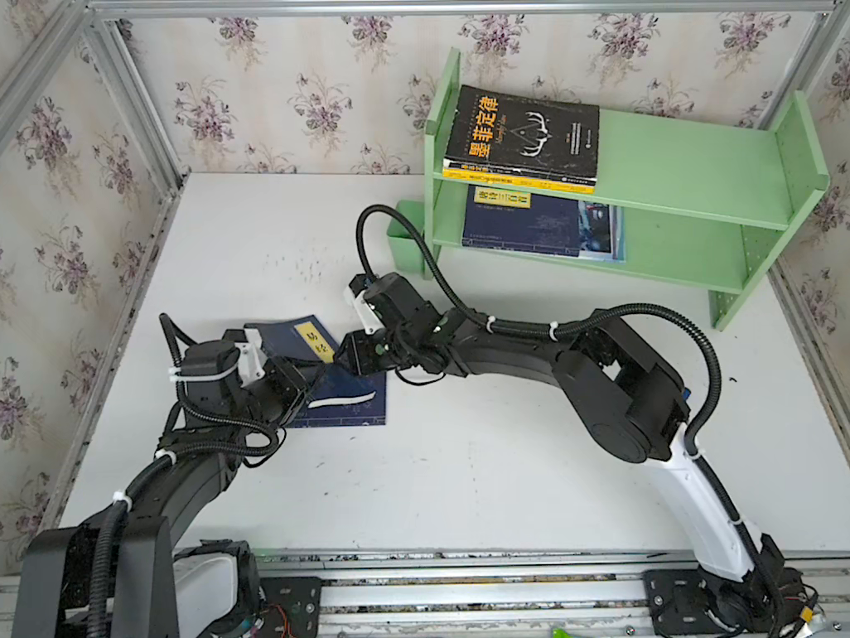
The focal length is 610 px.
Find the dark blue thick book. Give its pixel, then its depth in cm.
(533, 221), 97.7 cm
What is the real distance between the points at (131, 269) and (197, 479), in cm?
67.5
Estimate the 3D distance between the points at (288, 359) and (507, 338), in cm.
32.6
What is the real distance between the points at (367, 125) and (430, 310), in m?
0.507
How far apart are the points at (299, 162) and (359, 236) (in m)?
0.473
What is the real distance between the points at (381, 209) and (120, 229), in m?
0.590
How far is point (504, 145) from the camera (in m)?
0.853
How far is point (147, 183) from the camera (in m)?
1.189
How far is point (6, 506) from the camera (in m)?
0.793
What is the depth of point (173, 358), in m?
0.685
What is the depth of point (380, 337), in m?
0.855
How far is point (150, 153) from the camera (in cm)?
116.5
